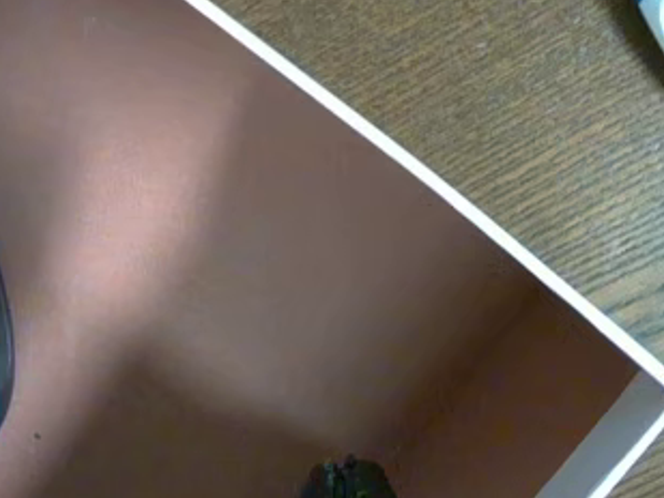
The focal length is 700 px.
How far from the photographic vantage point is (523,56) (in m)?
0.177

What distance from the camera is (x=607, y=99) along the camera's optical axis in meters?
0.176

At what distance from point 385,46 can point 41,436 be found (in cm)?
14.9

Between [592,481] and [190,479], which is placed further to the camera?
[190,479]

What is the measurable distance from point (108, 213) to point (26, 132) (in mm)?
32

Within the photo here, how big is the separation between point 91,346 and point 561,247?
0.134 m

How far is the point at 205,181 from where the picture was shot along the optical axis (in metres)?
0.191

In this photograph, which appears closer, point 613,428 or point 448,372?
point 613,428

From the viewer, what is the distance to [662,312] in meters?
0.182

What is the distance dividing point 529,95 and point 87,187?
0.122m

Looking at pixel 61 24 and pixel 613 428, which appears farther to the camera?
pixel 61 24

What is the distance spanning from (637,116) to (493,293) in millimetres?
58

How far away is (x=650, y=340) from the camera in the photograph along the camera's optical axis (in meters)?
0.183

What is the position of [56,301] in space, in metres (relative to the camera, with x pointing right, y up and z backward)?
(-0.078, -0.015, -0.200)

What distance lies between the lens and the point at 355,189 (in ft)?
0.612

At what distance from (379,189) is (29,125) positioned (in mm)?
98

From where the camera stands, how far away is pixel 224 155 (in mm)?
189

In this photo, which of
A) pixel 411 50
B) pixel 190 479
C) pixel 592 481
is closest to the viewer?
pixel 592 481

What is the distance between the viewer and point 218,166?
0.190 meters

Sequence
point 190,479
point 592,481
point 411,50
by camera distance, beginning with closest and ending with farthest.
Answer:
point 592,481 < point 411,50 < point 190,479

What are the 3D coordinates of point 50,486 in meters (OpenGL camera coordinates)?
(-0.083, -0.071, -0.209)

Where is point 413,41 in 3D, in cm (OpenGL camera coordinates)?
(2.1, 5.4, -18.0)

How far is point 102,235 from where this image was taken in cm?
19.6
